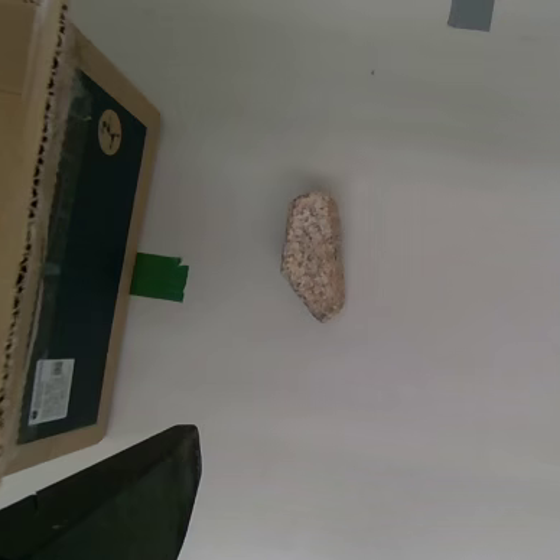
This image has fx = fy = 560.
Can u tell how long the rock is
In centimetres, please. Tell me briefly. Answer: Best guess, 6.7 cm.
